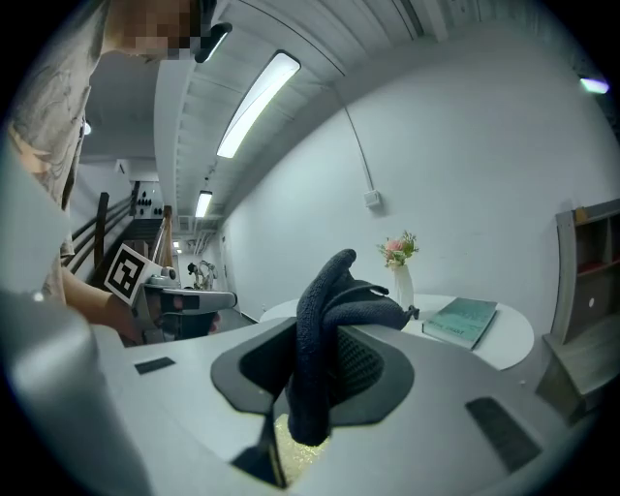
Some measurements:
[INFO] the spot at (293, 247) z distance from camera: 140.0 centimetres
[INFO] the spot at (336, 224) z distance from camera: 103.8 centimetres
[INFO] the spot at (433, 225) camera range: 61.9 centimetres
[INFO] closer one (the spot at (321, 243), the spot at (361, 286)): the spot at (361, 286)
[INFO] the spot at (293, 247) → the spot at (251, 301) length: 151.7 centimetres
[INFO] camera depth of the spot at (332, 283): 10.4 centimetres
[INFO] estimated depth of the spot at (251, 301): 227.6 centimetres
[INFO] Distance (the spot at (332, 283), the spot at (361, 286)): 2.3 centimetres
